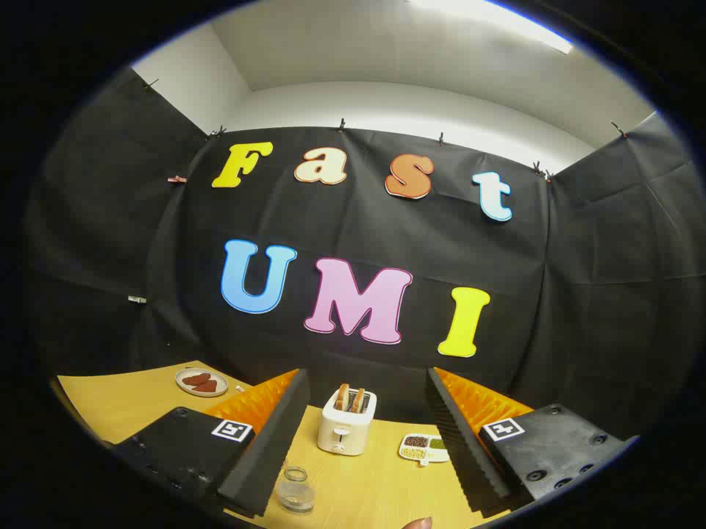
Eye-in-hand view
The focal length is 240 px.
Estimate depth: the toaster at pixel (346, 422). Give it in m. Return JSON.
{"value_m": 0.43}

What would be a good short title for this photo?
Toaster beneath colorful letters

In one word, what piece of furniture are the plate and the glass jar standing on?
Table

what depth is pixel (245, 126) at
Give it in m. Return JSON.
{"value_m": 1.19}

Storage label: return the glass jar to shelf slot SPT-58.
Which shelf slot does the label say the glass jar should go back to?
The label says the glass jar goes back to shelf slot SPT-58.

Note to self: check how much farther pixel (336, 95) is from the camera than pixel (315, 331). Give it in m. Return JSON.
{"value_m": 0.36}

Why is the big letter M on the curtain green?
The letter M isn't green; it's pinkish-purple.

